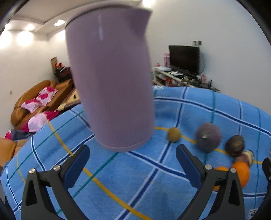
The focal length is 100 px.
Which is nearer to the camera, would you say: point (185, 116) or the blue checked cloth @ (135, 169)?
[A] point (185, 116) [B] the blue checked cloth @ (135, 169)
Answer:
B
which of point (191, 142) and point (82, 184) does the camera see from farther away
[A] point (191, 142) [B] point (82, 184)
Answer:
A
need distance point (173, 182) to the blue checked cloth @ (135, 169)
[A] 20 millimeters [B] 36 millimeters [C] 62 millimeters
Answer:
C
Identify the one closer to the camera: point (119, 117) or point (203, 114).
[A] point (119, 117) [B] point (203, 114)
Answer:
A
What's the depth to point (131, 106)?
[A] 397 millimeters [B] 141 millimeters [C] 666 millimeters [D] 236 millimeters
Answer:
B
